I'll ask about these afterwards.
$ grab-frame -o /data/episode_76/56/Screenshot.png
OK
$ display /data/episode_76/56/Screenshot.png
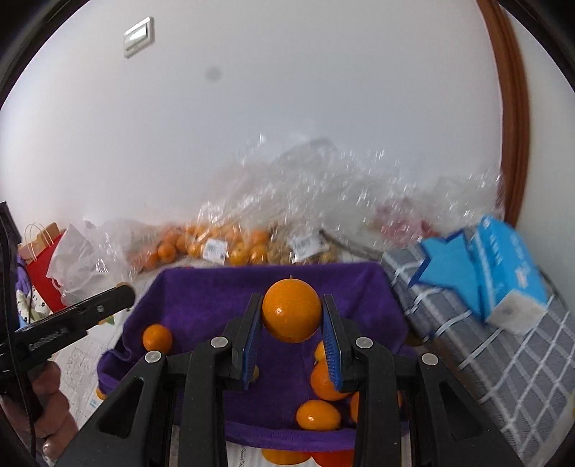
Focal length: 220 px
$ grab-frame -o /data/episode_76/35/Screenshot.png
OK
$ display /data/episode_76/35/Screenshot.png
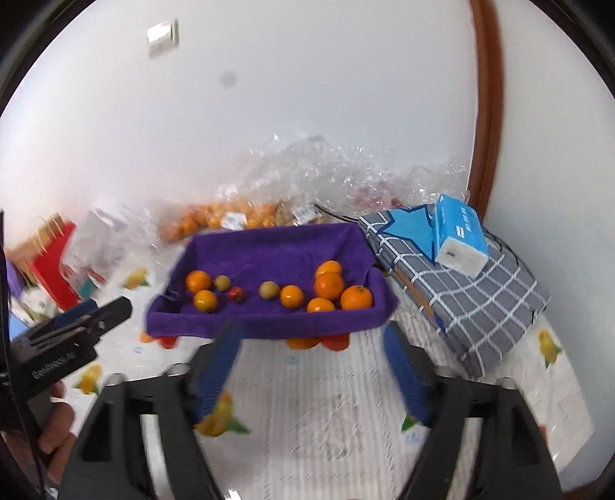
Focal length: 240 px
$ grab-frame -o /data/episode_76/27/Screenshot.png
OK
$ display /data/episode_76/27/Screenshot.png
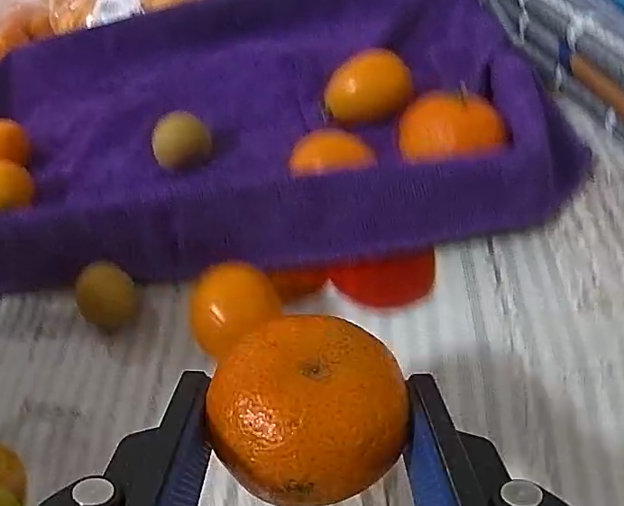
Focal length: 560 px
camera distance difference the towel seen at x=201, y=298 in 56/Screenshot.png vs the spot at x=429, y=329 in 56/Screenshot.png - 11.4 cm
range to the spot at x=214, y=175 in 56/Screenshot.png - 40.1 cm
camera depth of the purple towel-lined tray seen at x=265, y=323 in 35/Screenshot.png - 28.2 cm
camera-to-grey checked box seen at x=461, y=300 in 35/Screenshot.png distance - 28.8 cm
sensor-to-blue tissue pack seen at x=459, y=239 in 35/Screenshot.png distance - 31.0 cm
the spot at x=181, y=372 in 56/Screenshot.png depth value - 6.3 cm
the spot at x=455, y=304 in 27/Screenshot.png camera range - 18.7 cm
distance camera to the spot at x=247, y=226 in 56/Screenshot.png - 37.8 cm
